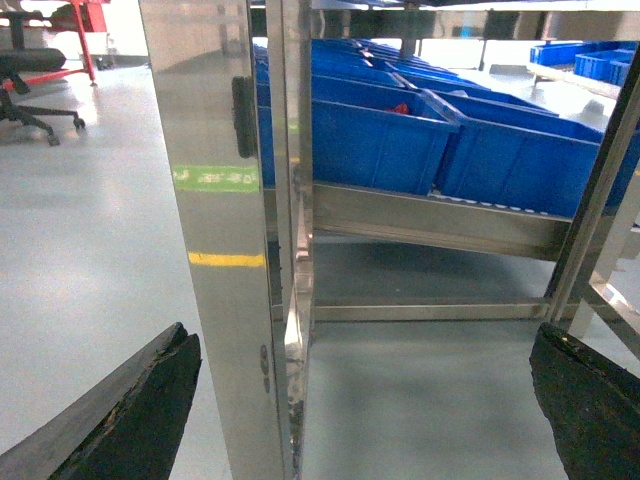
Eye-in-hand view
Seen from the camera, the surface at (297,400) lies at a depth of 20.8 inches.
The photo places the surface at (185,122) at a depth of 5.9 inches.
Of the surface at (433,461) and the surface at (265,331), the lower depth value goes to the surface at (265,331).
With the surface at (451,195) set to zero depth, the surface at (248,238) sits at -27.8 inches.
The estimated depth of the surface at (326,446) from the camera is 26.6 inches.
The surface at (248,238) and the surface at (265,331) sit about 2.3 inches from each other.
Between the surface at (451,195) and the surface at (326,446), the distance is 22.3 inches.
